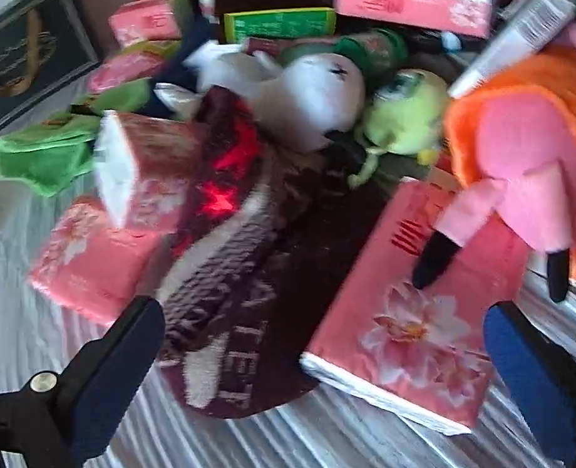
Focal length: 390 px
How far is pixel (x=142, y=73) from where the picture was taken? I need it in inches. 16.9 inches
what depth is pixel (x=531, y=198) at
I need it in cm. 15.0 centimetres
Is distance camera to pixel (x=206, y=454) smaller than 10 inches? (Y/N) Y
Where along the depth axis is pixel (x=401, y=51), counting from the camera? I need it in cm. 25.0 centimetres
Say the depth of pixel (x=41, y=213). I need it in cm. 37.6 centimetres
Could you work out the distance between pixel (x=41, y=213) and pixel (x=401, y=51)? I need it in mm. 402 millimetres
